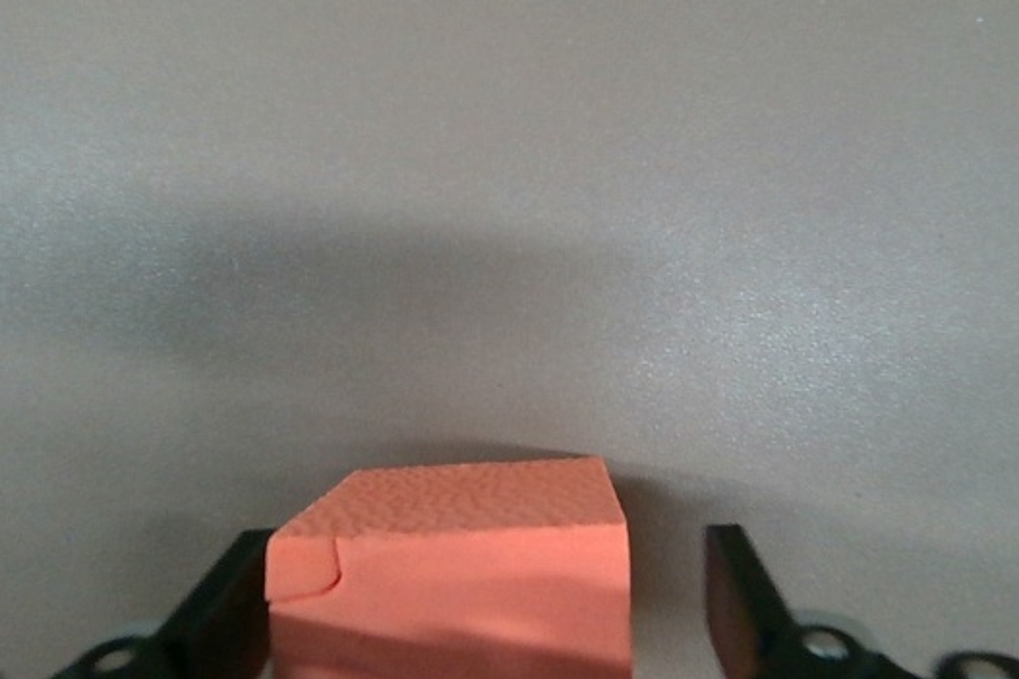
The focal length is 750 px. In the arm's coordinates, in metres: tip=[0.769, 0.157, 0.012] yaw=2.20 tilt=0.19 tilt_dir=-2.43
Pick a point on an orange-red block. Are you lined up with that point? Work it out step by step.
Orange-red block: pixel (447, 596)
Going straight down, the gripper lands at: (495, 538)
Error right in the picture ~ -0.005 m
Error up in the picture ~ 0.004 m
Picture right, in the arm's axes = (cos(yaw), sin(yaw)) = (cos(2.20), sin(2.20)) = (-0.589, 0.808)
Picture up, in the arm's axes = (-sin(yaw), cos(yaw)) = (-0.808, -0.589)
Move = error right * picture right + error up * picture up = -0.005 * (-0.589, 0.808) + 0.004 * (-0.808, -0.589) = (0.000, -0.006) m
New position = tip + move = (0.769, 0.157) + (0.000, -0.006) = (0.769, 0.151) m
Length of the move = sqrt(0.000**2 + (-0.006)**2) = 0.006 m
Lined up (within 0.02 m)? 0.006 < 0.02, so yes
